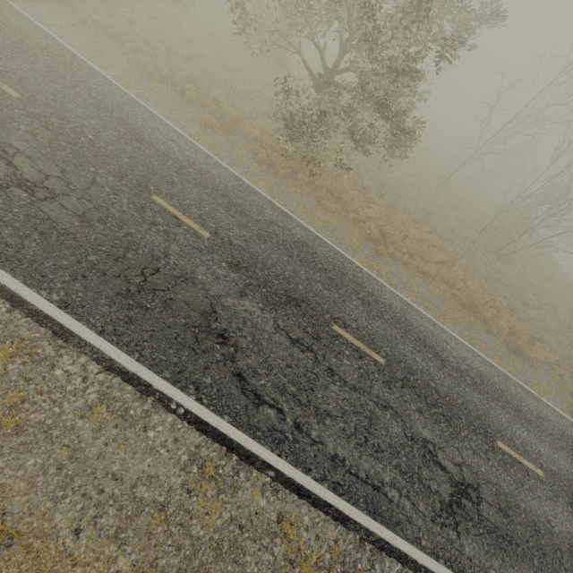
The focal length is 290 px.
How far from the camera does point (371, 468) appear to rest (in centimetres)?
594

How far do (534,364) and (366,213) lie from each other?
1008cm

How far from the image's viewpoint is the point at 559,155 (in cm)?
1739

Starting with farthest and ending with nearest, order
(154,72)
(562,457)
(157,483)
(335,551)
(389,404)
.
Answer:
(154,72)
(562,457)
(389,404)
(335,551)
(157,483)

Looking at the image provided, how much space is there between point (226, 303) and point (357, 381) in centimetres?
374

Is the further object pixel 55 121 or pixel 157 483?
pixel 55 121

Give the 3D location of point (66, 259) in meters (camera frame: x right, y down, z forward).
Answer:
(-4.20, -0.52, 5.48)

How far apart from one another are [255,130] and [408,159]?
17.3 meters

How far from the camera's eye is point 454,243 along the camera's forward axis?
17609 mm

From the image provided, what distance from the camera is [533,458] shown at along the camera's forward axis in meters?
8.55

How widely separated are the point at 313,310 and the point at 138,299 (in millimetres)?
4259

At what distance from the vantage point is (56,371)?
4566mm

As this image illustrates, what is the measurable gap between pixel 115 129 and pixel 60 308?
6039 mm

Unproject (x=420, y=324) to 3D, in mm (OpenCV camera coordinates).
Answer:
(4694, 1334, 10047)

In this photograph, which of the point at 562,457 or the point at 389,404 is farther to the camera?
the point at 562,457

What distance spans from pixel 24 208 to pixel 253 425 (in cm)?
617

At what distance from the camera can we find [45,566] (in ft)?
11.2

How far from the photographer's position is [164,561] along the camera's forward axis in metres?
3.91

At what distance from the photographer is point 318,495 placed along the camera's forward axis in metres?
5.21

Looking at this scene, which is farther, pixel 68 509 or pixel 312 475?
pixel 312 475

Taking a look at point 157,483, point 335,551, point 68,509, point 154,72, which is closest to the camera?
point 68,509

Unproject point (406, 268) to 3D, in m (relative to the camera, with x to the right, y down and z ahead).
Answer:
(5.23, -0.80, 12.53)

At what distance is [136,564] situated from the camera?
3.78m
